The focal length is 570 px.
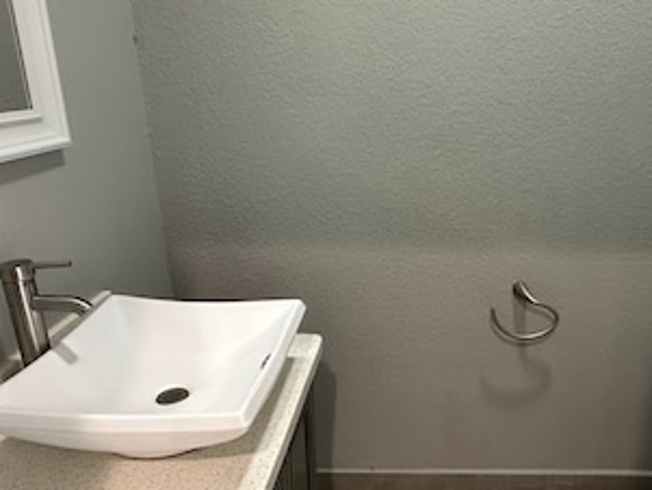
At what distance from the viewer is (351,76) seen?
1.48 meters

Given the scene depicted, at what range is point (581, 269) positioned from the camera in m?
1.51

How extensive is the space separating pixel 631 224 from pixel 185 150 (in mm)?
1229

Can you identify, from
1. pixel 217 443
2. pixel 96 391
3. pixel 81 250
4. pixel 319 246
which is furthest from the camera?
pixel 319 246

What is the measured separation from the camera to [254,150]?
63.3 inches

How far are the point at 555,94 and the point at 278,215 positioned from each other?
0.82m

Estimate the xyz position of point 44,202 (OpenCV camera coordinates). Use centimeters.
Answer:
(-53, -8, 126)

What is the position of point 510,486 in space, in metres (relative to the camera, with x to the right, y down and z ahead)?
(0.61, 0.80, 1.81)

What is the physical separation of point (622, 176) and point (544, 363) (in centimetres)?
60

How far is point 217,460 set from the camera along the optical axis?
1.00 meters

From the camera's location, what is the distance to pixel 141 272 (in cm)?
164

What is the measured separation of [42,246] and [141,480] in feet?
1.73

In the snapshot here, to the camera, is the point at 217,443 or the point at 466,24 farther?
the point at 466,24

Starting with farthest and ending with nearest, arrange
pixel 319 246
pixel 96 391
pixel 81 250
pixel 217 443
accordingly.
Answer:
pixel 319 246
pixel 81 250
pixel 96 391
pixel 217 443

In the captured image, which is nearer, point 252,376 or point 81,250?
point 252,376

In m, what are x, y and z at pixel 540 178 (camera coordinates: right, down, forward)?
(0.58, -0.18, 1.46)

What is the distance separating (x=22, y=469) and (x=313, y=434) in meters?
0.65

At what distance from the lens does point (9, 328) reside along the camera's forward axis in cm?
118

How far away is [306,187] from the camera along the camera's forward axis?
1.61m

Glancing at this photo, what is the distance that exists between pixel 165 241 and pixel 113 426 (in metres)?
0.90

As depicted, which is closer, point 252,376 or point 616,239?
point 252,376

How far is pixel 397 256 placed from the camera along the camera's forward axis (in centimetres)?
162

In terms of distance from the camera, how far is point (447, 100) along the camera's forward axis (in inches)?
57.1
